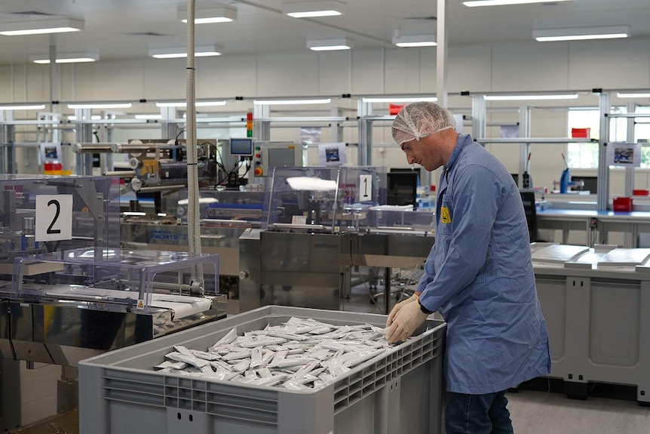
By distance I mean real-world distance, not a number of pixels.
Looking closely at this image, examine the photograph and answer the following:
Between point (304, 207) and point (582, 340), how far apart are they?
2094 millimetres

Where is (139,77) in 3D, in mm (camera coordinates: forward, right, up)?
(12922, -3213, 2411)

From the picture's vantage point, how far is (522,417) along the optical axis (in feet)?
12.8

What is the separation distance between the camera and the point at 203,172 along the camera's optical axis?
6133 mm

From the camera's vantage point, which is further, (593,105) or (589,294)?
(593,105)

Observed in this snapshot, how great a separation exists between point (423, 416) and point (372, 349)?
0.30 m

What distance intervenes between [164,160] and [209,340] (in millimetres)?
3414

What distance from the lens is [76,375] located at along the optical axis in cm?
250

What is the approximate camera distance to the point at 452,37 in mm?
10188

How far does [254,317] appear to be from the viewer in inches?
103

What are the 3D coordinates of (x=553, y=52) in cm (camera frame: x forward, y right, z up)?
(1020, 312, 224)

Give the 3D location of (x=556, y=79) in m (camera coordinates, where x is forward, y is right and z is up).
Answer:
(10.17, 3.15, 1.87)

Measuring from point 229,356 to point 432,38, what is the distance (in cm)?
796

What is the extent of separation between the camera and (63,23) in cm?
877

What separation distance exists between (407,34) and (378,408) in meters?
8.40

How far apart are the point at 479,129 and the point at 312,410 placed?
6276 millimetres

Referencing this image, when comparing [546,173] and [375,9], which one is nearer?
[375,9]

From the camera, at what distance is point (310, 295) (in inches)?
203

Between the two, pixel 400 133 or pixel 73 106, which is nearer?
pixel 400 133

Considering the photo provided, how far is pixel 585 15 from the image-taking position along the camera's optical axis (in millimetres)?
8547

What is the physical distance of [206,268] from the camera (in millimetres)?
2695

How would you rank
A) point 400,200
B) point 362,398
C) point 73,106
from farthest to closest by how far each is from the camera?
point 73,106 → point 400,200 → point 362,398

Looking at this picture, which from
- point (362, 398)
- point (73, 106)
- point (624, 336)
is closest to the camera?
point (362, 398)
